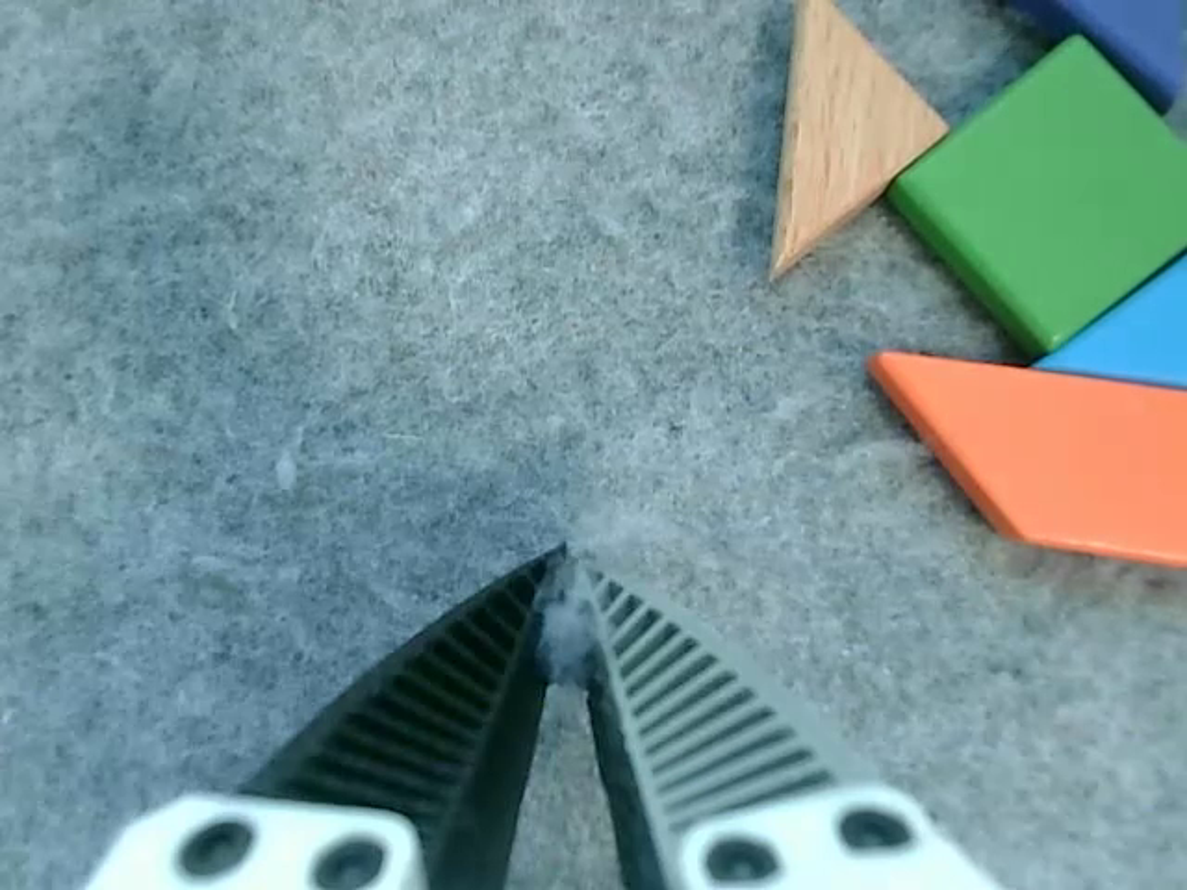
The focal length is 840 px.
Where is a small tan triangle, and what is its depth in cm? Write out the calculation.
Location: (859, 121)
Edges: (783, 137), (925, 150)
Size in pixels = √((925 - 783)² + (150 - 137)²) = 143 px
Real size ≈ 2.1 cm
Depth = focal length · real size / size in pixels = 840 · 2.1 / 143 = 12.3 cm
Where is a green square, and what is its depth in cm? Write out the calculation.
Location: (1052, 203)
Edges: (961, 278), (1158, 117)
Size in pixels = √((1158 - 961)² + (278 - 117)²) = 254 px
Real size ≈ 3.6 cm
Depth = focal length · real size / size in pixels = 840 · 3.6 / 254 = 11.9 cm
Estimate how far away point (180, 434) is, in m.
0.14
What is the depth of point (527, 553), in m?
0.14
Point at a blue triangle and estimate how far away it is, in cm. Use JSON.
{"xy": [1135, 32], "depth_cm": 12.3}
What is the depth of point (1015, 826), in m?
0.12
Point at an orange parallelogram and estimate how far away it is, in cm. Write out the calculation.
Location: (1069, 462)
Edges: (1018, 538), (1041, 371)
Size in pixels = √((1041 - 1018)² + (538 - 371)²) = 169 px
Real size ≈ 2.4 cm
Depth = focal length · real size / size in pixels = 840 · 2.4 / 169 = 11.9 cm
